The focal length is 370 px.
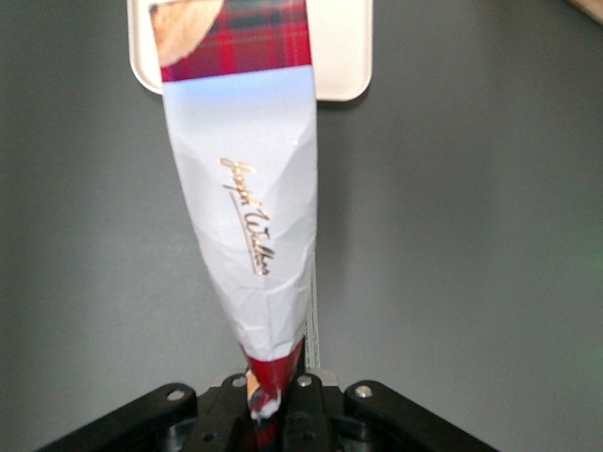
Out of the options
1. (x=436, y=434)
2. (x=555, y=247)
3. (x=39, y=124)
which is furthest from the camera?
(x=555, y=247)

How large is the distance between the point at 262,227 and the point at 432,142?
1.321 ft

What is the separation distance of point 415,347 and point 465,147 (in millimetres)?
264

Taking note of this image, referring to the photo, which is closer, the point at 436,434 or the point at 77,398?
the point at 436,434

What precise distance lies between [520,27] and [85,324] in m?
0.633

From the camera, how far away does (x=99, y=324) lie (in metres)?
0.418

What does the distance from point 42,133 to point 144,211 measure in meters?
0.132

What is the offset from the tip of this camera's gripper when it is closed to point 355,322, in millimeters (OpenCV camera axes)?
(77, 63, 296)

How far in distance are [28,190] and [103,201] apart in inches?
3.01

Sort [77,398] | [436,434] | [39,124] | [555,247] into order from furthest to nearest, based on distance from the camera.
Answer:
[555,247]
[77,398]
[39,124]
[436,434]

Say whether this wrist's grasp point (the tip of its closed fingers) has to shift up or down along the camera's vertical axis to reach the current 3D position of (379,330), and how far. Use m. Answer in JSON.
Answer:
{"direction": "down", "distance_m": 0.074}

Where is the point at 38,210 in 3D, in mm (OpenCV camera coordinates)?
(-292, -23, 397)

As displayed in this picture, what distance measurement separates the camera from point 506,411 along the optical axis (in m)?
0.502

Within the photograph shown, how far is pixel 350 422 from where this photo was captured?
0.346ft

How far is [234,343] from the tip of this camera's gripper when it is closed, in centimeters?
30.0

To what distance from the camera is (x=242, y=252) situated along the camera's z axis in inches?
4.10

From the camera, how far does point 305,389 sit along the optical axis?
0.368ft

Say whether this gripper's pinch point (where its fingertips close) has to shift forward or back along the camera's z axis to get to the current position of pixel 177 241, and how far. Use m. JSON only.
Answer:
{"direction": "forward", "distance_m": 0.258}

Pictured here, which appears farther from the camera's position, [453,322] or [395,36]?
[453,322]

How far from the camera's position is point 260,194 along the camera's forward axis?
102 millimetres

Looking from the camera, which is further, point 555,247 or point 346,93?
point 555,247

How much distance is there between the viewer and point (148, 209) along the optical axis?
41.4cm

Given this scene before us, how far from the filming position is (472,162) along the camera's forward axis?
0.460 m

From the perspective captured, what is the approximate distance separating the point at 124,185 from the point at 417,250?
35.7cm

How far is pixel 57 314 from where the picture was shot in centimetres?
41.0

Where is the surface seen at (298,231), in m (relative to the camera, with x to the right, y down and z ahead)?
(-0.002, 0.000, 0.107)

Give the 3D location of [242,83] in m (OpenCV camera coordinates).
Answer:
(-0.017, -0.041, 0.101)
